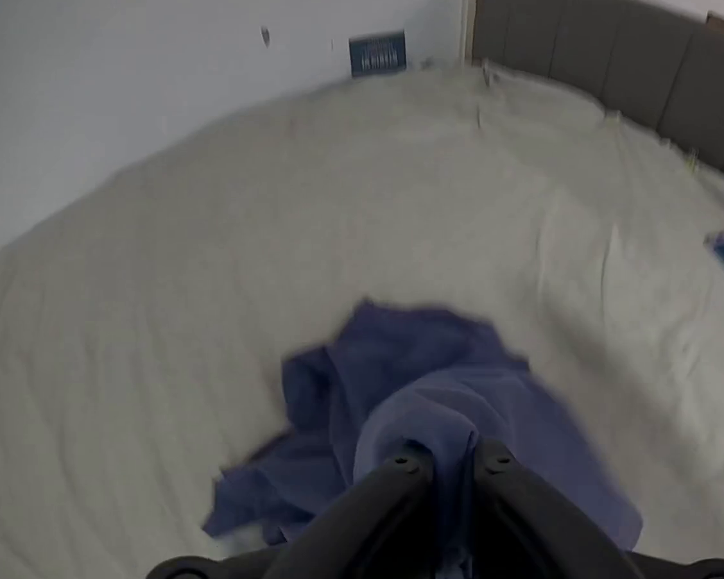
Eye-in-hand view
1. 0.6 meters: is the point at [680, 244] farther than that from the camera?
No
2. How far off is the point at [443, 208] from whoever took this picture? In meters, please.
Depth: 0.454 meters.
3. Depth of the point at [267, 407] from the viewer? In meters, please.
Estimated at 0.313 meters.
